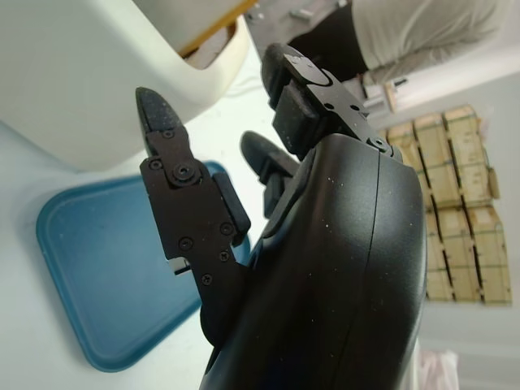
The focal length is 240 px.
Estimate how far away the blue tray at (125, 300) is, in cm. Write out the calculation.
Actual span ≈ 15.2 cm
Edges: (83, 186), (152, 347)
Span in the image = √((152 − 83)² + (347 − 186)²) = 175 px
Depth = focal length × actual span / span in the image = 240 × 15.2 / 175 = 20.8 cm
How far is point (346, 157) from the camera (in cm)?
7.1
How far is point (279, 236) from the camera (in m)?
0.066
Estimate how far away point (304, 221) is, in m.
0.061
